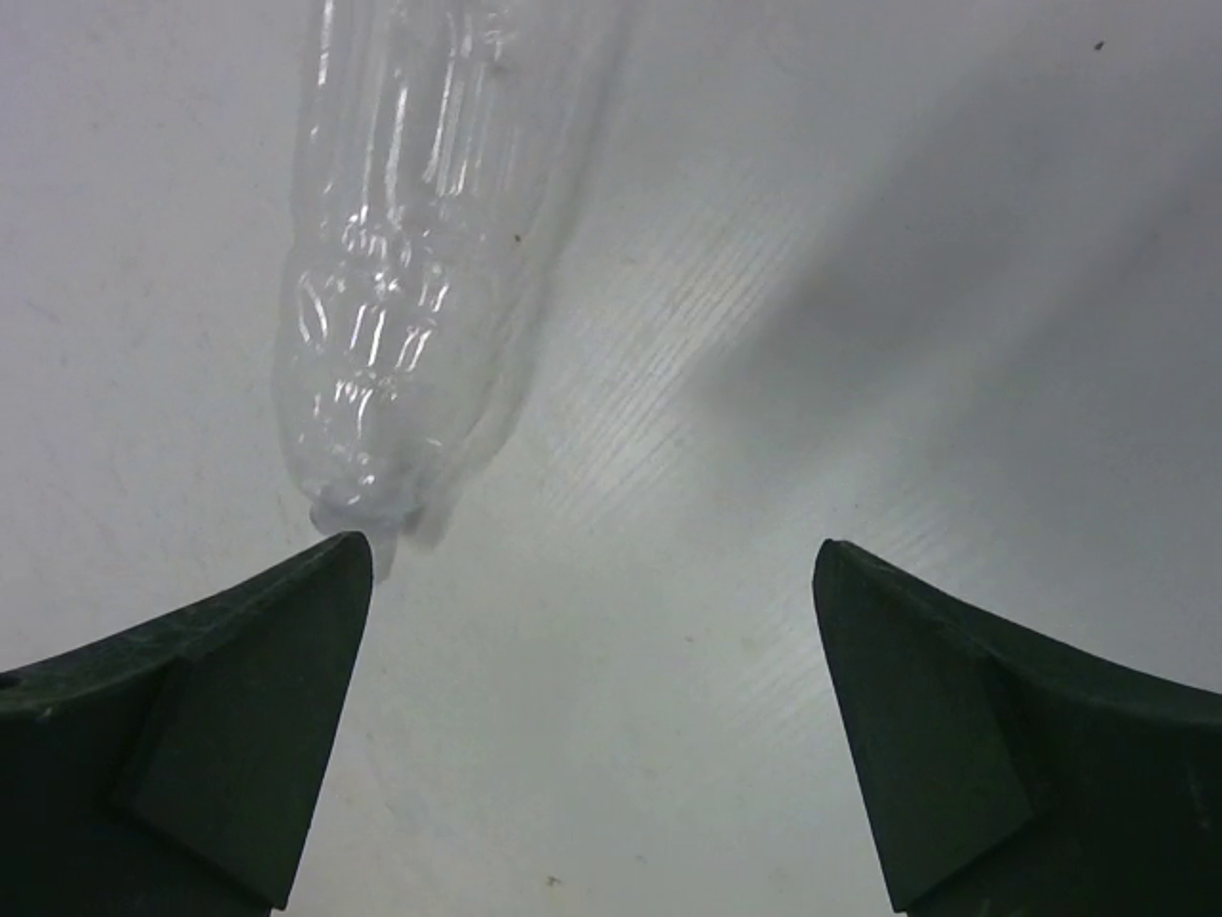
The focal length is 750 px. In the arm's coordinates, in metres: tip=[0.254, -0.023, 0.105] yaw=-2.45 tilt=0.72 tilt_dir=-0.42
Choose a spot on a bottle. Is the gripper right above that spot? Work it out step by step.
Bottle: at (451, 113)
Going straight down, the gripper lands at: (712, 444)
Offset right in the image ≈ -0.089 m
Offset up in the image ≈ 0.104 m
Image right, in the arm's axes = (cos(yaw), sin(yaw)) = (cos(-2.45), sin(-2.45)) = (-0.770, -0.638)
Image up, in the arm's axes = (-sin(yaw), cos(yaw)) = (0.638, -0.770)
Move = offset right * image right + offset up * image up = -0.089 * (-0.770, -0.638) + 0.104 * (0.638, -0.770) = (0.135, -0.023) m
Goal = tip + move = (0.254, -0.023) + (0.135, -0.023) = (0.389, -0.046) m
Distance to move = sqrt(0.135^2 + (-0.023)^2) = 0.137 m
Lined up (within 0.02 m)? 0.137 >= 0.02, so no
